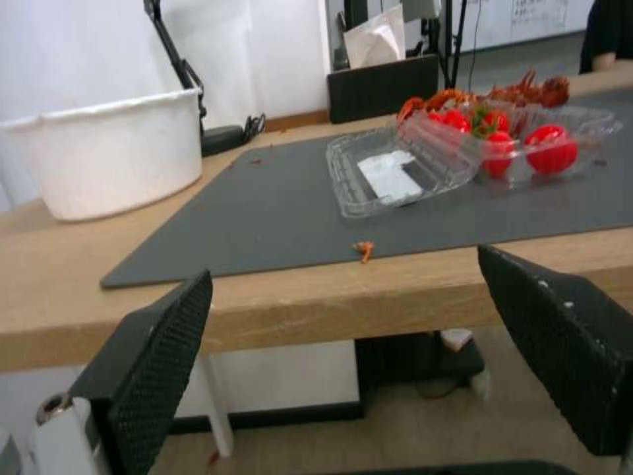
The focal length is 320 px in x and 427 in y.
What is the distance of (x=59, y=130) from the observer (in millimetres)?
330

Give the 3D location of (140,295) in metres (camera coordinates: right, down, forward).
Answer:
(-0.121, 0.028, 0.218)

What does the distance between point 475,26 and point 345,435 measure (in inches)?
89.10

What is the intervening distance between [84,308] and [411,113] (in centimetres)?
41.8

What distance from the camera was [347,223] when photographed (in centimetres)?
24.7

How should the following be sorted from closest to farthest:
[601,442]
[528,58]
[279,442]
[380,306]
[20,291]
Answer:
[601,442], [380,306], [20,291], [279,442], [528,58]

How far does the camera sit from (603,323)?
0.070 metres

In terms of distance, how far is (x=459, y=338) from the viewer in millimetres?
1165

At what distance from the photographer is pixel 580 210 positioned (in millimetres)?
211

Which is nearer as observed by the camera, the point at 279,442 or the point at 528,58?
the point at 279,442

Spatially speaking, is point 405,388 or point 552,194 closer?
point 552,194

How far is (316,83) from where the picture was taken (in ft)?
2.432

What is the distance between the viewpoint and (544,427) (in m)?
0.970

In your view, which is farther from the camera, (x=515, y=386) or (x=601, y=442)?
(x=515, y=386)

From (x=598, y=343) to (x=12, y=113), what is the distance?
1185 millimetres

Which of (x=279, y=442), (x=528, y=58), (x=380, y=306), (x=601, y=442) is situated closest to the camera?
(x=601, y=442)

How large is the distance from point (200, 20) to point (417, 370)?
1.037m

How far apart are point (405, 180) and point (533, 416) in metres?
1.049

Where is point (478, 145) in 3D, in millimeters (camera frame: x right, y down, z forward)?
(131, -59, 258)

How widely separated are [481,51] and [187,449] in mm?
2654

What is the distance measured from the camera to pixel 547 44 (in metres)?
2.434

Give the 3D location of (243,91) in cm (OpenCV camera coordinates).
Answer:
(-18.0, -27.9, 78.5)

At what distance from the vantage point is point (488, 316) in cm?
16.7
